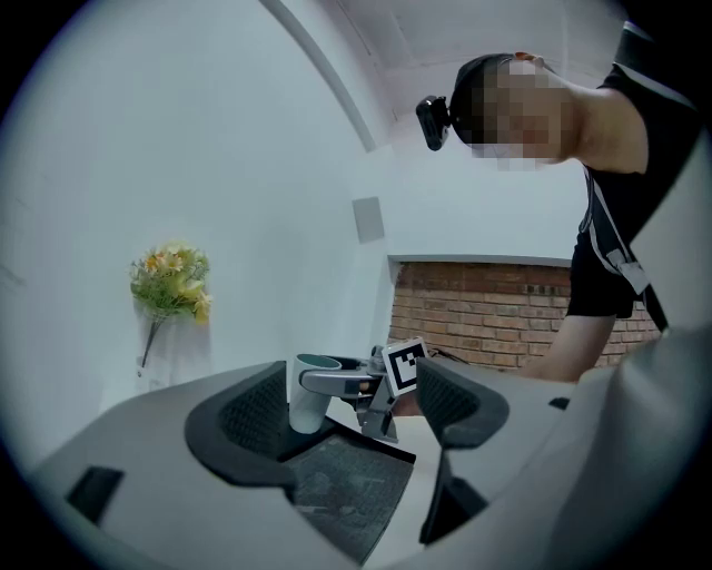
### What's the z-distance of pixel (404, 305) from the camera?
Around 90.3 cm.

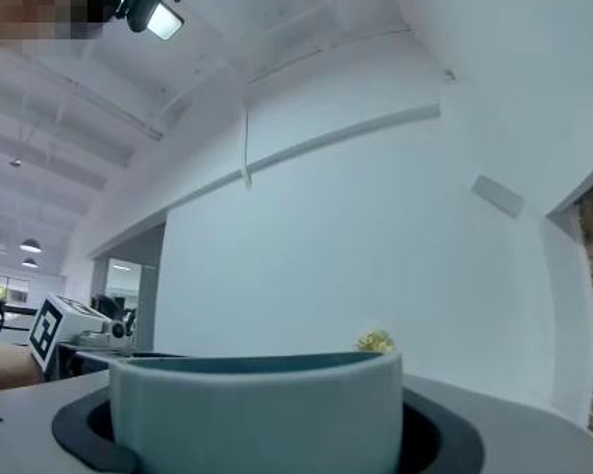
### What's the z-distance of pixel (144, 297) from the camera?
Around 402.7 cm.

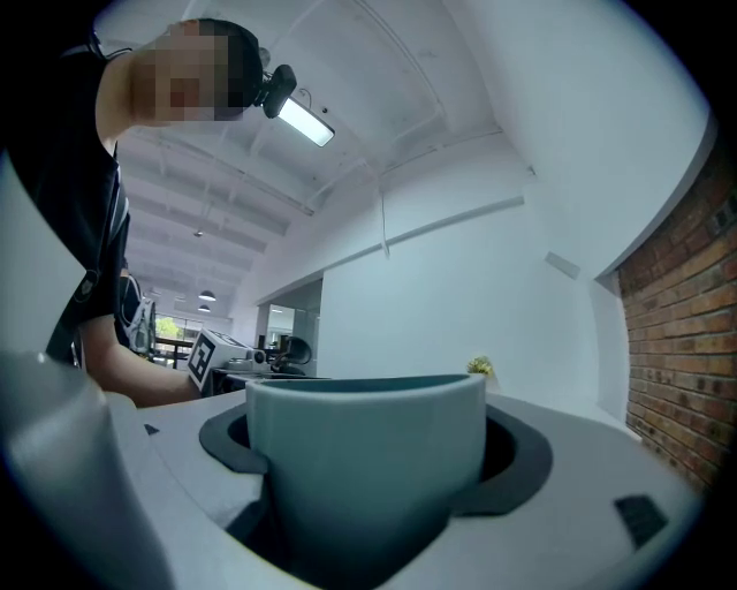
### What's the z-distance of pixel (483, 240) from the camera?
Around 113.4 cm.

